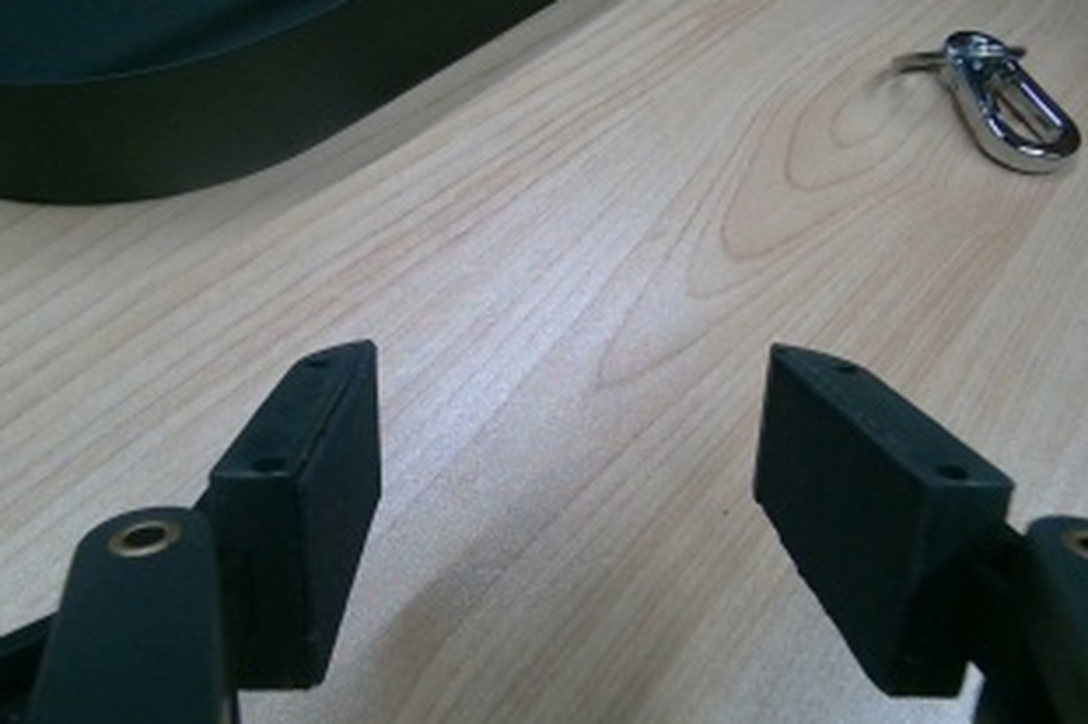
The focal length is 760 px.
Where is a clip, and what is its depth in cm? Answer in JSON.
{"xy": [984, 75], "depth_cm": 19.1}
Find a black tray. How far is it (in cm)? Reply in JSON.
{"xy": [71, 113], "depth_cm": 15.0}
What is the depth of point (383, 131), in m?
0.186
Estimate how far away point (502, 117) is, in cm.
19.0
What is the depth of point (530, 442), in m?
0.137
